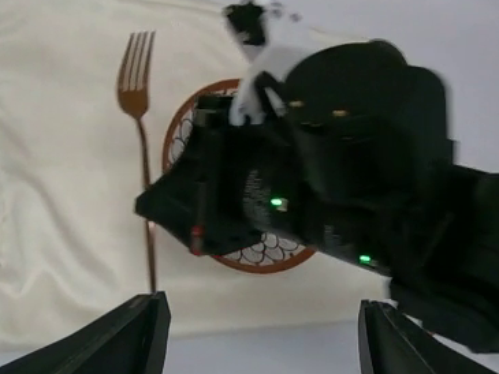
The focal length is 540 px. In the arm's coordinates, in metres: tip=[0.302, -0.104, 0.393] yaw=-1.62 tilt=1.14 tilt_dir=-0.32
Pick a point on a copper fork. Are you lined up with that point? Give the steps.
Copper fork: at (134, 74)
Spot straight below the gripper: (63, 334)
Error right in the image: about 0.046 m
Error up in the image: about 0.255 m
Image right, in the arm's axes = (cos(yaw), sin(yaw)) = (cos(-1.62), sin(-1.62)) = (-0.049, -0.999)
Image up, in the arm's axes = (-sin(yaw), cos(yaw)) = (0.999, -0.049)
Move = error right * image right + error up * image up = 0.046 * (-0.049, -0.999) + 0.255 * (0.999, -0.049) = (0.252, -0.058) m
New position = tip + move = (0.302, -0.104) + (0.252, -0.058) = (0.554, -0.162) m
Length of the move = sqrt(0.252^2 + (-0.058)^2) = 0.259 m
Lined up (within 0.02 m)? 0.259 >= 0.02, so no
